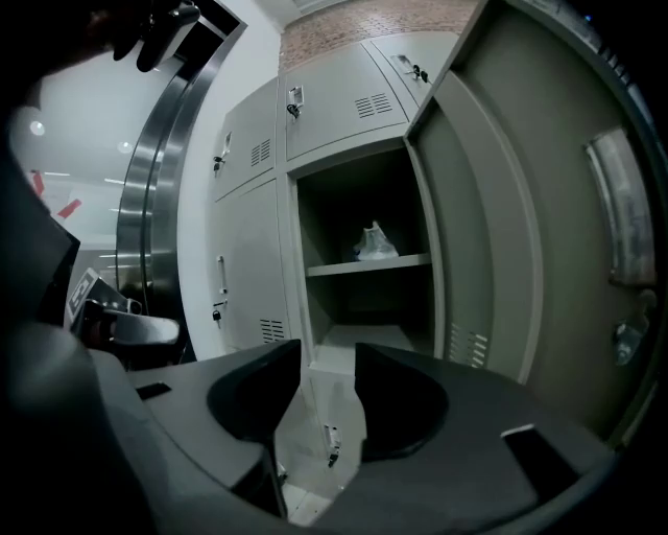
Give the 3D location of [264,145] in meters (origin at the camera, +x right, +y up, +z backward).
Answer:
(-0.177, 0.310, -0.332)

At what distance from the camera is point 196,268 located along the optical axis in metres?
0.40

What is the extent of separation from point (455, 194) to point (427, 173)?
71mm

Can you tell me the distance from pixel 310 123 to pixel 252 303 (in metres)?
0.44

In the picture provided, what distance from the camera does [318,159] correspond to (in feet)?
0.91

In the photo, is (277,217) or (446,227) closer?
(446,227)

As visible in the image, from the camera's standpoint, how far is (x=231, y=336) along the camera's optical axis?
39.9 centimetres

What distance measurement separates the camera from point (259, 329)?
34.9 centimetres

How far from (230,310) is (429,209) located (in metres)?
0.52

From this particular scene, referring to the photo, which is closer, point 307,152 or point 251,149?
point 307,152

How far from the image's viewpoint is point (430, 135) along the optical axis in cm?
16.9

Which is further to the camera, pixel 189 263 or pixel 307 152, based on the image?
pixel 189 263

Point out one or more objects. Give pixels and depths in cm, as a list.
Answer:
- open locker (355, 188): 43.0 cm
- bag (375, 241): 34.1 cm
- shelf (365, 265): 30.5 cm

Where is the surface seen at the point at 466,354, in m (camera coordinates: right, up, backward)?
(0.184, -0.123, -0.162)

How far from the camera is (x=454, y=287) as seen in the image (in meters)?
0.19

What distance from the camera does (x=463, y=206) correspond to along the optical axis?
0.15m

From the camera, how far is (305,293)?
12.61 inches

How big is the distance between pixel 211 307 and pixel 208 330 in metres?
0.07
